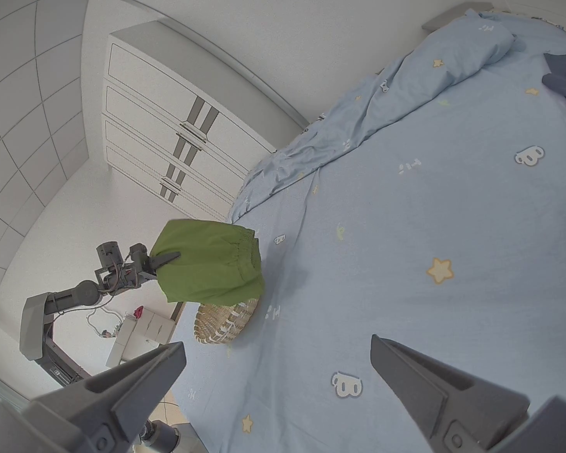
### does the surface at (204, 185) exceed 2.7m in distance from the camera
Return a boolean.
False

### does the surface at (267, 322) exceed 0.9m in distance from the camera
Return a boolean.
False

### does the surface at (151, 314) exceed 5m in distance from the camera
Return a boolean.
False

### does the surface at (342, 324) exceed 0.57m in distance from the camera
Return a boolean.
False

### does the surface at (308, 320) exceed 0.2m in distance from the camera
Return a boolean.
True

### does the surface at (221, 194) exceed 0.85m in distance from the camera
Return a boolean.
True

